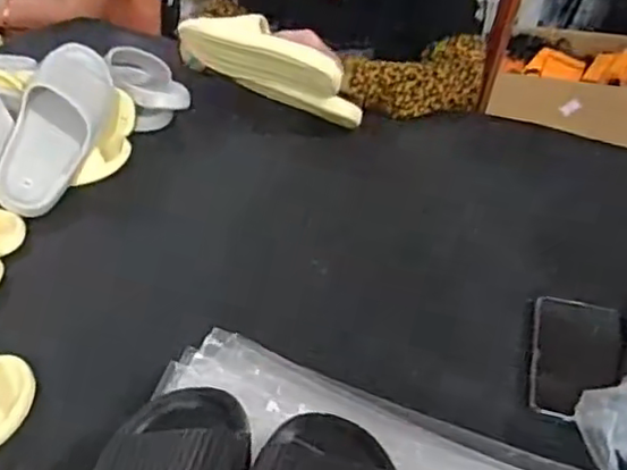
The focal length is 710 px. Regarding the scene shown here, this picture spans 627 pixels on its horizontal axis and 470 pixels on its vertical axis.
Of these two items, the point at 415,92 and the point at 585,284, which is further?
the point at 415,92

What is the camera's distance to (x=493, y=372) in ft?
2.327

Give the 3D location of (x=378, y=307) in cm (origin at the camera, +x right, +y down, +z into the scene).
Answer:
(7.1, 8.1, 79.7)

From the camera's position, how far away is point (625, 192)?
2.913ft

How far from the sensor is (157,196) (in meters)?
0.951

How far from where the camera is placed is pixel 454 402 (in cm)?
70.4

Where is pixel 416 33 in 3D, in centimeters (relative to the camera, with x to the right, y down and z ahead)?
(17.4, -34.5, 128.8)

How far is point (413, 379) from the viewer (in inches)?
28.80

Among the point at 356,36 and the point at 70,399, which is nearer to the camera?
the point at 70,399

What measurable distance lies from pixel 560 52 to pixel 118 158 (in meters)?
2.048

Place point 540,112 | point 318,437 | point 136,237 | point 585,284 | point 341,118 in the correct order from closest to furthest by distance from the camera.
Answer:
1. point 318,437
2. point 585,284
3. point 136,237
4. point 341,118
5. point 540,112

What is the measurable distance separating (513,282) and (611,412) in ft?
0.790

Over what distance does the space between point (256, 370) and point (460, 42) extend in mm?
780

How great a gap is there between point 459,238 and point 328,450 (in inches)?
15.41

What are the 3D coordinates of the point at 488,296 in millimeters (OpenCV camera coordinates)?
(183, 67, 774)

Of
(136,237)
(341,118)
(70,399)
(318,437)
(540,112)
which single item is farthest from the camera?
(540,112)

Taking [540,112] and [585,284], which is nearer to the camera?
[585,284]

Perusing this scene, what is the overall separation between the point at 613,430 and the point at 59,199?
0.670 m

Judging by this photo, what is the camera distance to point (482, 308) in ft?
2.508

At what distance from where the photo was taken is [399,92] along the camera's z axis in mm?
1084

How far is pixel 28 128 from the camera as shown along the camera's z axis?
2.890 ft

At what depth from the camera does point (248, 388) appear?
1.866ft

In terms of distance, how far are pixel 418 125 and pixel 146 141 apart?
0.404 meters
